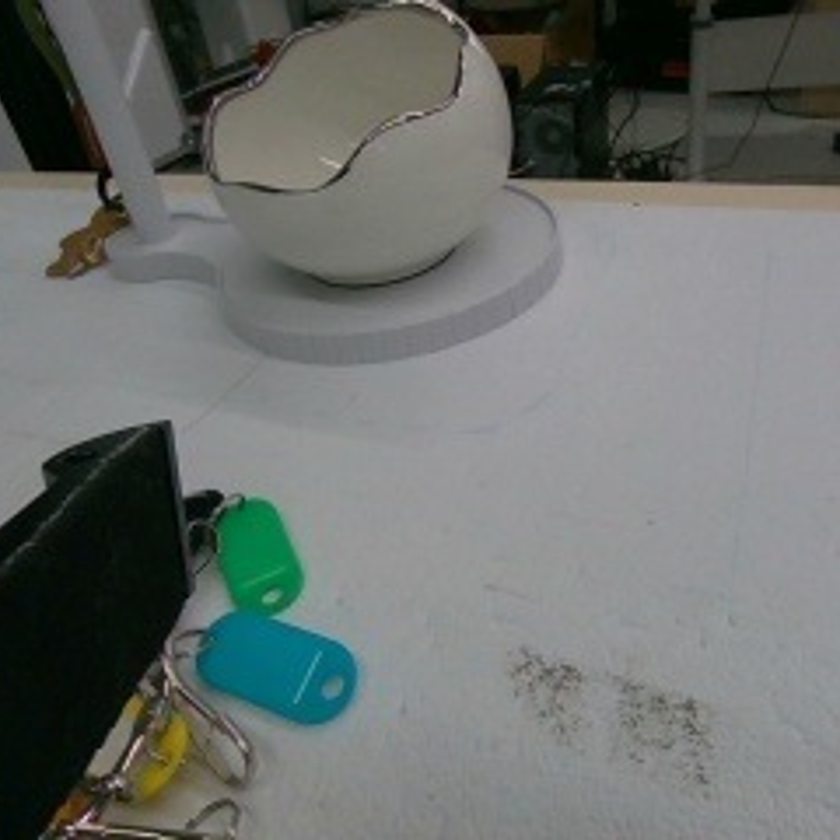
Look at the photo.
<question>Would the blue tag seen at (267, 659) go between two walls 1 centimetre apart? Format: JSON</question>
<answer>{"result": false}</answer>
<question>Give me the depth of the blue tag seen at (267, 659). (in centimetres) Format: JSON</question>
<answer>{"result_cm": 19.8}</answer>
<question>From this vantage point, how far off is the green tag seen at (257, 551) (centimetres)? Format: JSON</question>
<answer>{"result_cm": 23.0}</answer>
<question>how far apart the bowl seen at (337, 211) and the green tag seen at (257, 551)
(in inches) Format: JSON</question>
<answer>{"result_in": 5.3}</answer>
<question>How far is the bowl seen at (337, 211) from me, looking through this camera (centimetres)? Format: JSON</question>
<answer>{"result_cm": 29.1}</answer>
